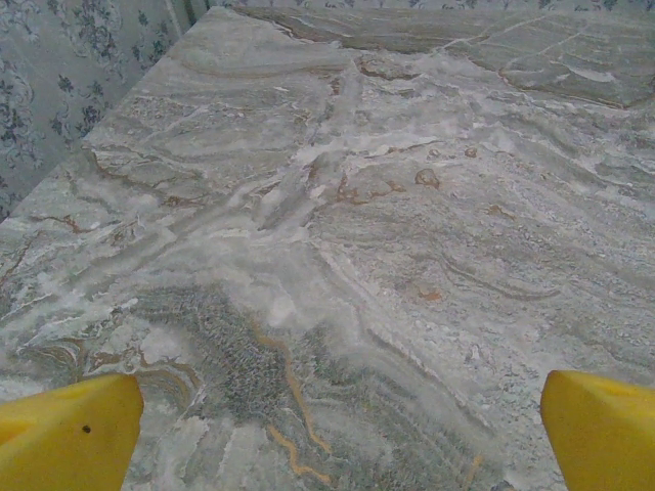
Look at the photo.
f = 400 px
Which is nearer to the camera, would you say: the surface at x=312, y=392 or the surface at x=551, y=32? surface at x=312, y=392
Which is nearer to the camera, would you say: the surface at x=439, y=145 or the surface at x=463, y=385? surface at x=463, y=385
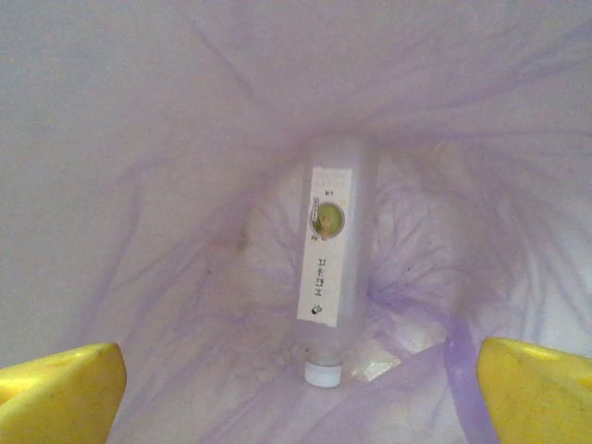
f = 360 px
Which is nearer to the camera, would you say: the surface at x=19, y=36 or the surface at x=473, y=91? surface at x=19, y=36
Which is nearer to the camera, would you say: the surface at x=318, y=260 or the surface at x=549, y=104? surface at x=549, y=104
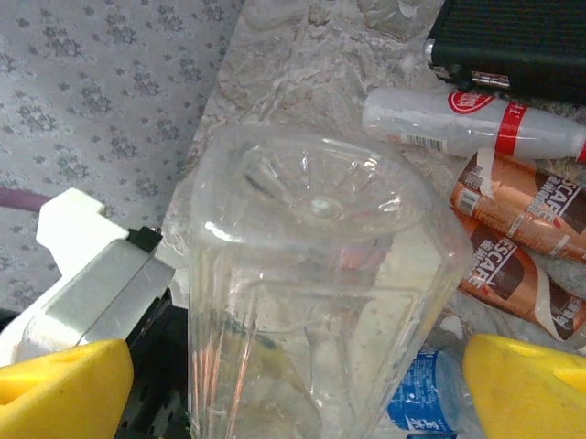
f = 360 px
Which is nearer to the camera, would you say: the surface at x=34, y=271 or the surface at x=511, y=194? surface at x=511, y=194
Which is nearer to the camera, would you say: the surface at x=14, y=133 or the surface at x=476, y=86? surface at x=476, y=86
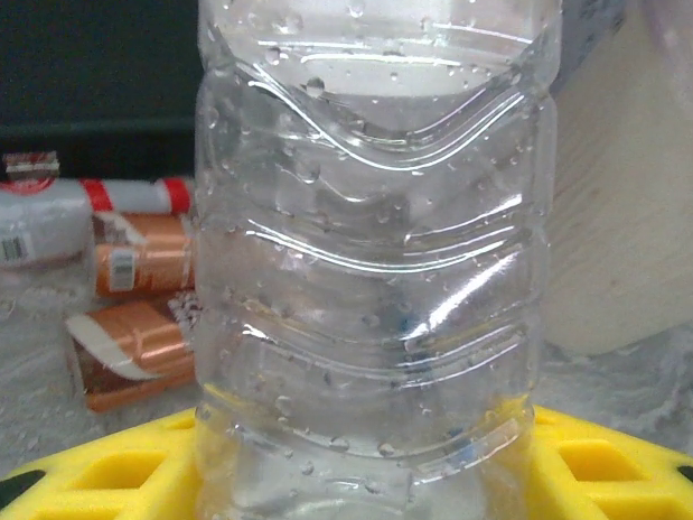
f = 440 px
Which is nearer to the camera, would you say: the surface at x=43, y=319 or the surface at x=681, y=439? surface at x=43, y=319
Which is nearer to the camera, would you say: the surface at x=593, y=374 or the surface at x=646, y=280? surface at x=646, y=280
